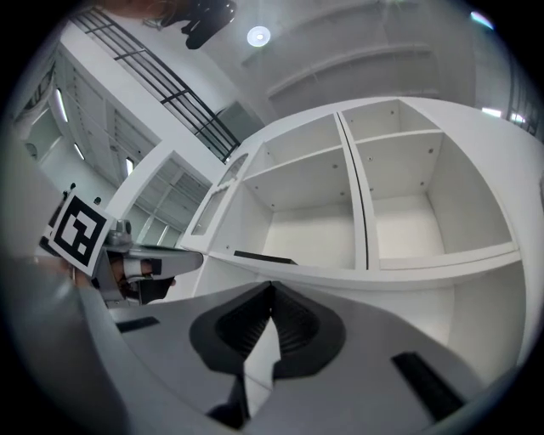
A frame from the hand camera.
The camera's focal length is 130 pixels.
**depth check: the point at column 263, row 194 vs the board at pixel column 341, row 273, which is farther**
the point at column 263, row 194

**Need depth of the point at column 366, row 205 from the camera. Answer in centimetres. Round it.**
18 cm

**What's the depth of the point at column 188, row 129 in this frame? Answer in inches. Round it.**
64 in

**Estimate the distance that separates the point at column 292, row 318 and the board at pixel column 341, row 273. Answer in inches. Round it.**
5 in

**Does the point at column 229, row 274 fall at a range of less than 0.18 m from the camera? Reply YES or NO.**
NO

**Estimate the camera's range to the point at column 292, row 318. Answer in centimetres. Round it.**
7 cm

